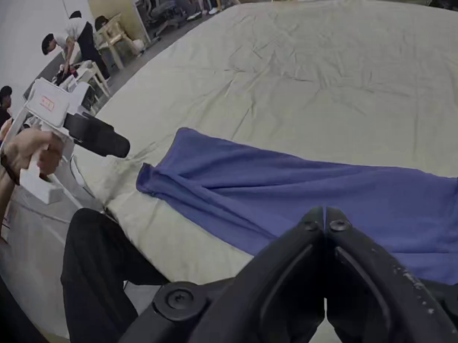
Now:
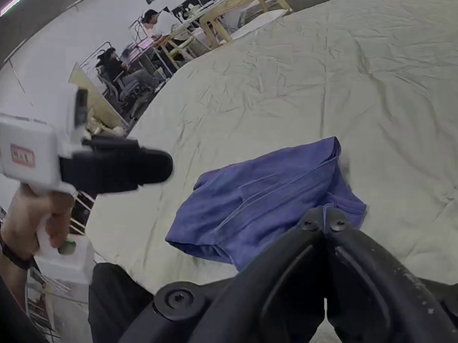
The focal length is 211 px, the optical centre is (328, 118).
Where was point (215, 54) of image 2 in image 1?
[276, 8]
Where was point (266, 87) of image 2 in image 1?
[346, 72]
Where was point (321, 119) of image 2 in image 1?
[412, 136]
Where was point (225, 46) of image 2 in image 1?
[288, 3]
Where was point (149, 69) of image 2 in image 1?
out of view
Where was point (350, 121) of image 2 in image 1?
[441, 150]
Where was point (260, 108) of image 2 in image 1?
[340, 93]
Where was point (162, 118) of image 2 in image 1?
[203, 53]
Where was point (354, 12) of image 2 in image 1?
[439, 29]
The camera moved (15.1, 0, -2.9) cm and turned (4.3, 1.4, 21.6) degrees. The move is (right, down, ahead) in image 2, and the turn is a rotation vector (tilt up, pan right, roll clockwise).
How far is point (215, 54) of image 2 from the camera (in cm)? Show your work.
Same point in image 1: (276, 8)
Lens distortion: too large to triangulate
Estimated depth ≈ 98.2 cm
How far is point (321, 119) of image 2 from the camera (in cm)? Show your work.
Same point in image 1: (412, 136)
Lens distortion: too large to triangulate
Estimated depth ≈ 36.9 cm
